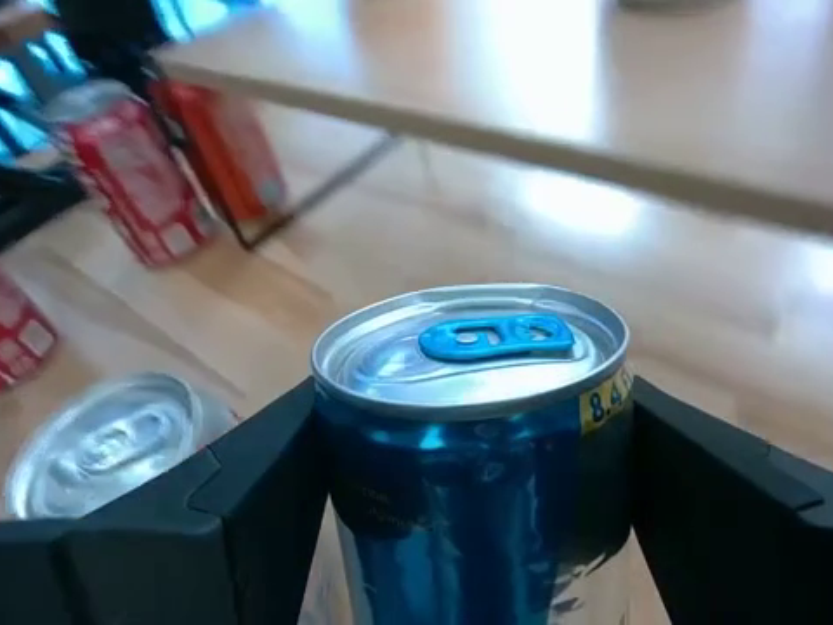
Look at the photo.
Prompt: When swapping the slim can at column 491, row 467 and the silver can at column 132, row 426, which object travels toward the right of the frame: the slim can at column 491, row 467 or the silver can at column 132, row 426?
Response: the silver can

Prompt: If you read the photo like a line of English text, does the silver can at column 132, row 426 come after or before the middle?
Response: before

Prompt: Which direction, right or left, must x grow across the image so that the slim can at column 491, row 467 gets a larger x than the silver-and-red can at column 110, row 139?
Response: right

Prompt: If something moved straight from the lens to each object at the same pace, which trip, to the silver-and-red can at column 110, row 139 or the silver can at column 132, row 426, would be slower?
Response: the silver-and-red can

